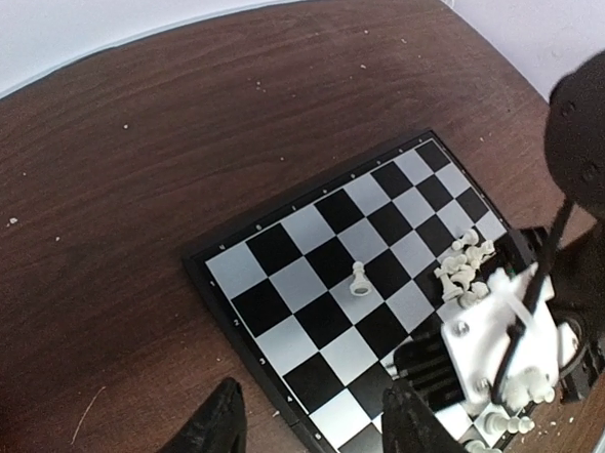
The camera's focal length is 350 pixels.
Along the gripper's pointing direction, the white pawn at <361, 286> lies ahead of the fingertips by 5 in.
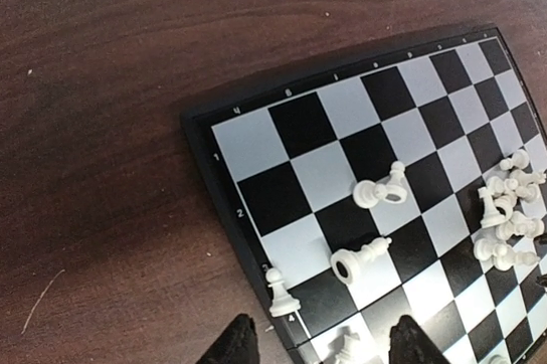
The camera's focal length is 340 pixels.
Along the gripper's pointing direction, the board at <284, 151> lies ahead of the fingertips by 4 in.
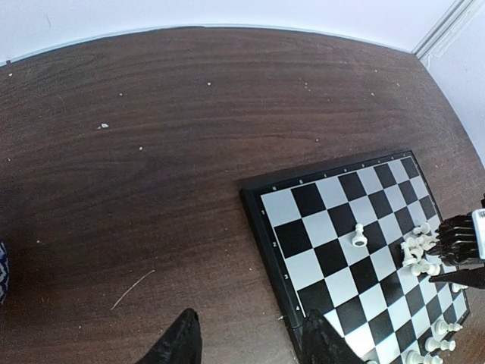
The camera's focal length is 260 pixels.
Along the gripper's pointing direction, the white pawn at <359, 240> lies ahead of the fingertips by 5 in.
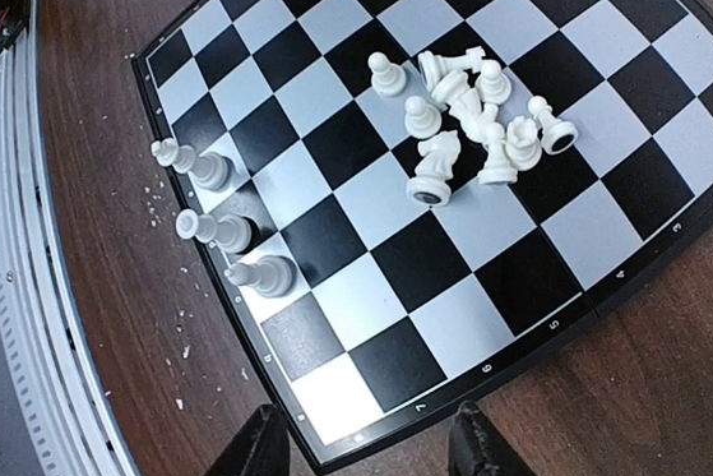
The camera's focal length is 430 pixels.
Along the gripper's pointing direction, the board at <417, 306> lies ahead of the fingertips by 3 in.
